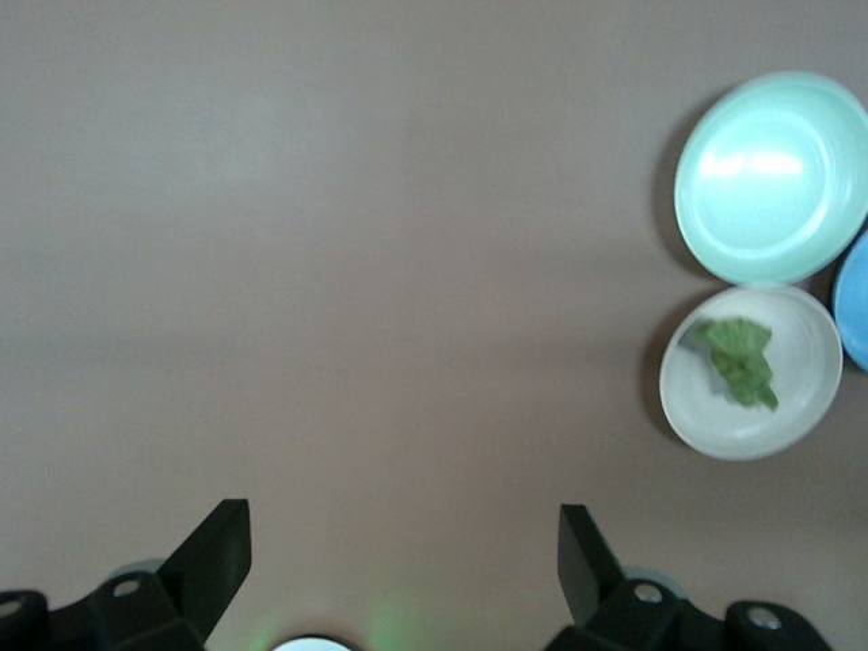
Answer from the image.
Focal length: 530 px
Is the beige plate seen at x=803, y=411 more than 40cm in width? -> No
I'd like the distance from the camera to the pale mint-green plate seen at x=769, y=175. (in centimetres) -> 53cm
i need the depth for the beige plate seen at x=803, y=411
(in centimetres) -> 58cm
